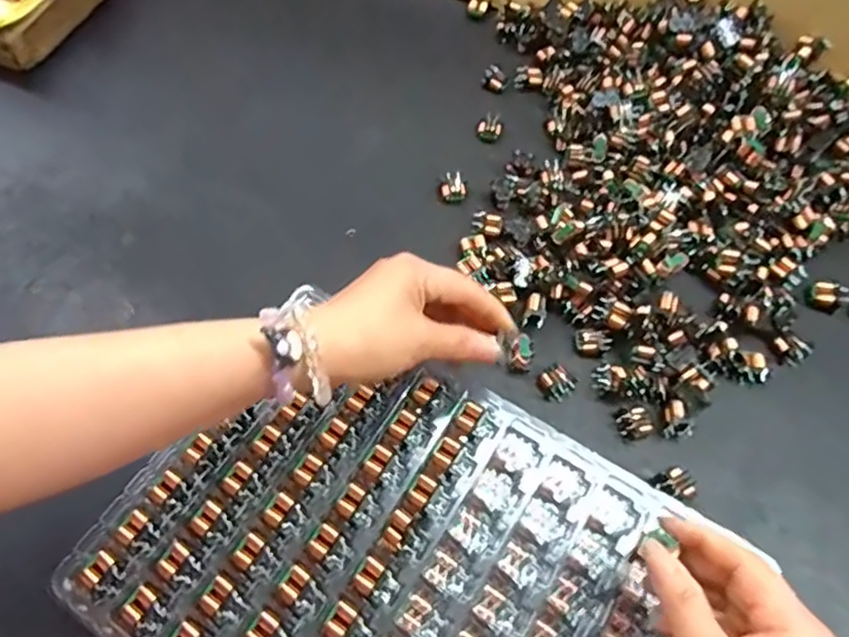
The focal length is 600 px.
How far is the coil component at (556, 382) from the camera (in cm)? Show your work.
Endpoints: (543, 369), (569, 395)
True span ≈ 2.5 cm
Span in the image = √((569 − 543)² + (395 − 369)²) = 37 px
Depth = focal length × true span ÷ span in the image = 600 × 2.5 ÷ 37 = 40.5 cm
